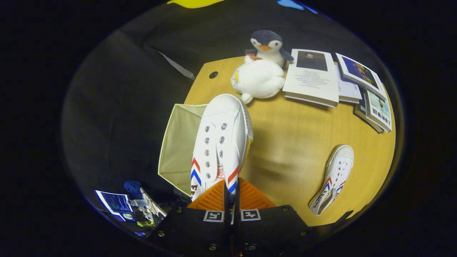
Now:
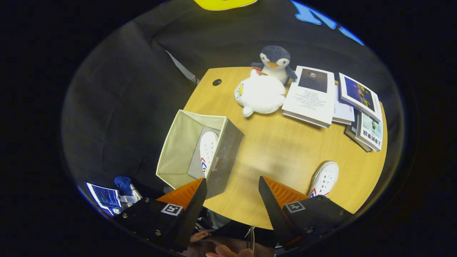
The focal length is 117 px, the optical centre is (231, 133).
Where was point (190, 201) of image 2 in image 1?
on the gripper
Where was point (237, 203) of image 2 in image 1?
hidden
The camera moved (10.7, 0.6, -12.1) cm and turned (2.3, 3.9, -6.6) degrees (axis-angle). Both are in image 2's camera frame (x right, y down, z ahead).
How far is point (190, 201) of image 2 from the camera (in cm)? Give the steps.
In image 1: it moves with the camera, so can't triangulate
Depth ≈ 8.6 cm
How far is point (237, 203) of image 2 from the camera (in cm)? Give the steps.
In image 1: hidden, so can't triangulate
Depth ≈ 34.6 cm
